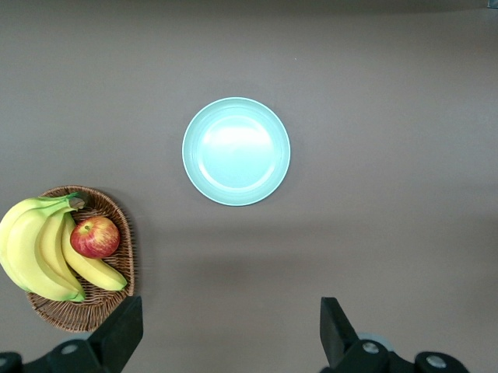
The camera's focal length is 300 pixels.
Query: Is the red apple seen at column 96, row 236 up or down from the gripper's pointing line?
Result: down
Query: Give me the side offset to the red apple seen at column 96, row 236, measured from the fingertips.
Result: left: 25.8 cm
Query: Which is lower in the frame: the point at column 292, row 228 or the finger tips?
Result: the finger tips
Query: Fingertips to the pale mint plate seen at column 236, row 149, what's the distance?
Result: roughly 43.0 cm
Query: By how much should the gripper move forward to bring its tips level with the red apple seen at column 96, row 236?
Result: roughly 34.9 cm
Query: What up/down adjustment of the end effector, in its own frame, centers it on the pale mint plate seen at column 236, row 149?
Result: up: 10.2 cm
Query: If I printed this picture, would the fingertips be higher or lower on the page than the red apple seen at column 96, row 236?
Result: lower
